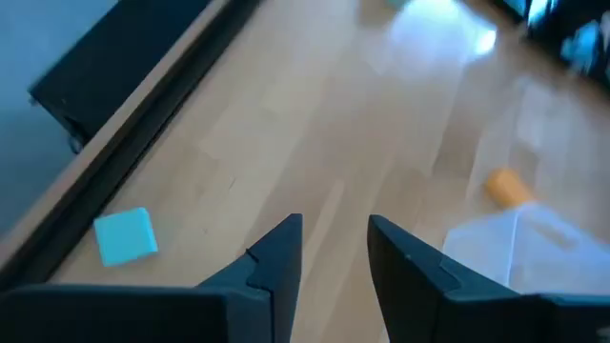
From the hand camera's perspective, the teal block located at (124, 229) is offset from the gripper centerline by 4.7 centimeters down.
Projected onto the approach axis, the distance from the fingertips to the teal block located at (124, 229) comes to 8.2 centimeters.
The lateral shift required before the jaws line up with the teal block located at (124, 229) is 13.2 centimeters to the left.
